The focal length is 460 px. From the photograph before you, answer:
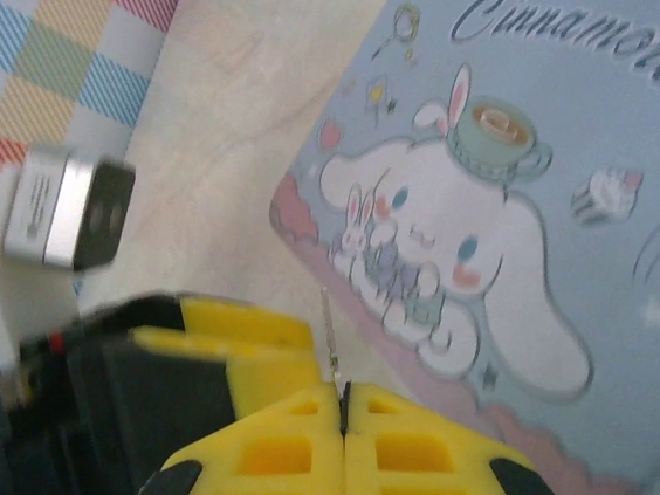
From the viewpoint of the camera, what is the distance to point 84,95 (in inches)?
27.69

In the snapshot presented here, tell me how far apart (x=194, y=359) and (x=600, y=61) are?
0.140 metres

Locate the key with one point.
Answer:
(331, 346)

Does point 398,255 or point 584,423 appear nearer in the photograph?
point 584,423

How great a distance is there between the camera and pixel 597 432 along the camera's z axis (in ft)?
0.333

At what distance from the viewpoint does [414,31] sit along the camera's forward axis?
0.178 m

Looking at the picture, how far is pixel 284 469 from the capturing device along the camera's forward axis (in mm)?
76

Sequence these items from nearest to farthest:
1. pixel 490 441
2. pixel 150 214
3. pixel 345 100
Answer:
pixel 490 441 → pixel 345 100 → pixel 150 214

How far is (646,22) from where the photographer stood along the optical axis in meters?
0.115

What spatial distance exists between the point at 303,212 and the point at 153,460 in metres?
0.109

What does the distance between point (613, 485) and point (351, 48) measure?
12.45 inches

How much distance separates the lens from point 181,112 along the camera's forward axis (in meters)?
0.564

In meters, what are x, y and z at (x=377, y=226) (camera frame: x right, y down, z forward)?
(0.017, -0.008, 0.166)

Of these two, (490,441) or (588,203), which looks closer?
(490,441)

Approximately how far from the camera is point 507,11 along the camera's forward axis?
148 millimetres

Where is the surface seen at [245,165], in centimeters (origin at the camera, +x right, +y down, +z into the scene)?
(-7.5, -7.3, 40.9)

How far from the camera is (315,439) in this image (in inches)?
2.78

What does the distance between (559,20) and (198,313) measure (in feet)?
0.582
